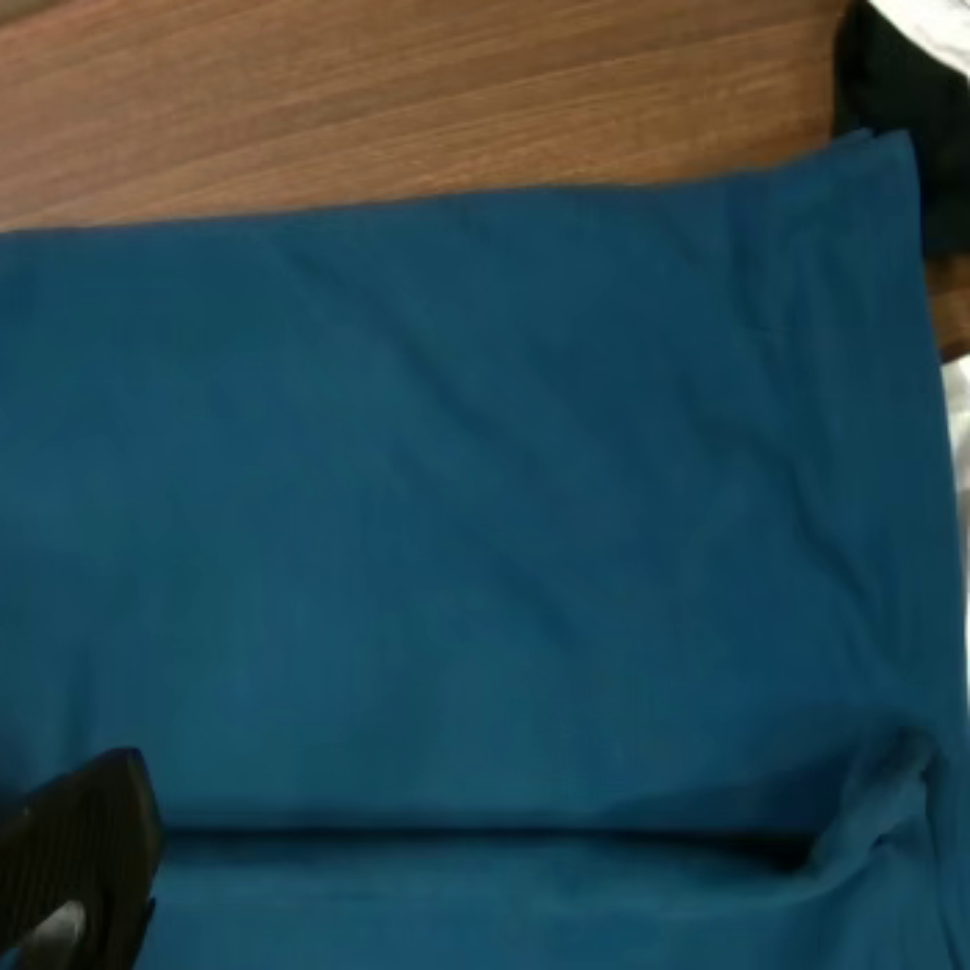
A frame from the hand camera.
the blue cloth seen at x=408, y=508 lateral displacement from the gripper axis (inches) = left by 3
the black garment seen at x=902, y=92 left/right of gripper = right
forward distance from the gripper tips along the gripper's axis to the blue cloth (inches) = 10
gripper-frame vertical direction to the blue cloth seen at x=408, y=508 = down
